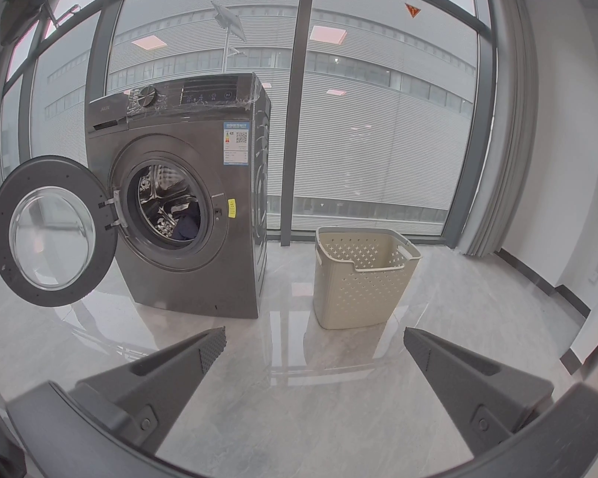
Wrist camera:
> Distance of the laundry basket located at (361, 281) from the lens?
around 611 mm
> Looking at this photo, what's the depth of the washing machine located at (176, 266)?
around 617 mm
> What's the camera's distance to the surface at (222, 313)?
around 724 mm
> Which sits further from the lens, the surface at (352, 160) or the surface at (350, 385)?
the surface at (352, 160)
> Work out how far the surface at (177, 168) is from the camera's viewpoint.
around 465 mm
> If you stretched a string from the washing machine located at (176, 266) straight to the surface at (482, 169), how long would it be?
around 2082 mm
> does the surface at (349, 376) sit further than 1000 mm away from the lens
Write 1 for yes and 0 for no.
0
